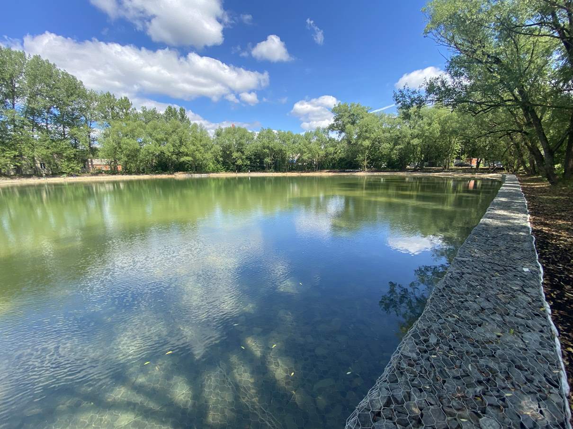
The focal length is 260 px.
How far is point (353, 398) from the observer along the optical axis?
264 cm

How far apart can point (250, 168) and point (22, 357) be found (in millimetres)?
56016

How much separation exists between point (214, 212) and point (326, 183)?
2054cm

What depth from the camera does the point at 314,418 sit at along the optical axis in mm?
2469

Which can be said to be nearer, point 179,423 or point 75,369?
point 179,423

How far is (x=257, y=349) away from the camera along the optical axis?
341cm

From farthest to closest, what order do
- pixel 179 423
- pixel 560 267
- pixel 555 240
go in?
pixel 555 240 → pixel 560 267 → pixel 179 423

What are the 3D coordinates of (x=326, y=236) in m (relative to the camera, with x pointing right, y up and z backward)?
(1.30, -0.70, -8.45)

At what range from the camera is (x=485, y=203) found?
13.6 m

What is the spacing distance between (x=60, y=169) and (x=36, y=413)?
50620 millimetres

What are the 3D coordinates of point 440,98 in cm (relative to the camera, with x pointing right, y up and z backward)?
(638, 484, -1091)

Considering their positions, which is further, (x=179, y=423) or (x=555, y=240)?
(x=555, y=240)

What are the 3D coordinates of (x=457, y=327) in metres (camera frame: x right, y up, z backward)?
(1.99, -1.32, -3.07)

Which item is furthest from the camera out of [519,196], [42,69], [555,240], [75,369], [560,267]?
[42,69]

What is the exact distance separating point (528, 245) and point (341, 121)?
55179 mm

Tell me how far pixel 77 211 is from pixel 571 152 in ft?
84.6

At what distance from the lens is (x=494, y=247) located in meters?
5.64

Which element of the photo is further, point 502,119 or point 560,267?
point 502,119

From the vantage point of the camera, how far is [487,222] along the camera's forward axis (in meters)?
7.80

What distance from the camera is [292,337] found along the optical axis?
363cm

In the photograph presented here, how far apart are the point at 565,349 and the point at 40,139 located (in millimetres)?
52015

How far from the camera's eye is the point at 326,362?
125 inches

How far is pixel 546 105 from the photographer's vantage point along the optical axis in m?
8.95
